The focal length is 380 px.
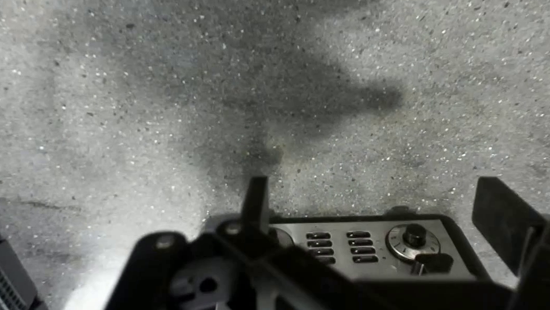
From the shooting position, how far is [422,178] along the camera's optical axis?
15.20 inches

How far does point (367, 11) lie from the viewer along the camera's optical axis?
11.44 inches

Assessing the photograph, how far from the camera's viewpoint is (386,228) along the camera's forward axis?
1.272ft

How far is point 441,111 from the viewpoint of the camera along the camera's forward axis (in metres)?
0.34

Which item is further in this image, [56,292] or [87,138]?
[56,292]

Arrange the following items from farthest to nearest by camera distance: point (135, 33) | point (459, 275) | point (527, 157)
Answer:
point (527, 157) > point (459, 275) > point (135, 33)

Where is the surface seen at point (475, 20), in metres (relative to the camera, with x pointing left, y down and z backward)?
(-0.161, -0.108, -0.297)

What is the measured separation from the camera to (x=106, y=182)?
0.38 meters

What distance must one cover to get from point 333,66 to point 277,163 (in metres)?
0.11

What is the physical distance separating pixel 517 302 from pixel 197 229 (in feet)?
1.20

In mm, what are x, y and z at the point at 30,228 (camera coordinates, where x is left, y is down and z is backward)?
(246, 74, -405)

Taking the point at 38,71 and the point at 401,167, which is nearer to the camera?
the point at 38,71

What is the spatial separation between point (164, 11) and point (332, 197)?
23.3cm

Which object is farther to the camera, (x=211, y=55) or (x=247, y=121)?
(x=247, y=121)

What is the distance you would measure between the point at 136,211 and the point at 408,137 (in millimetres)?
279

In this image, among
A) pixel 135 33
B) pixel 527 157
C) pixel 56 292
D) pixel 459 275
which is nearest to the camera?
pixel 135 33

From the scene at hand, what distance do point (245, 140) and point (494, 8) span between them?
0.765ft

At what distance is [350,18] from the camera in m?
0.29

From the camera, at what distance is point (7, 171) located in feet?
1.20

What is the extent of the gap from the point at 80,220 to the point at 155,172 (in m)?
0.10

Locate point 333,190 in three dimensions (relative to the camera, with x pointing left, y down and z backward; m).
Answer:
(-0.060, 0.036, -0.390)

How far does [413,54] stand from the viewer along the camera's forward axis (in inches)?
12.23

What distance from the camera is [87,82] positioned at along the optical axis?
31.7 cm
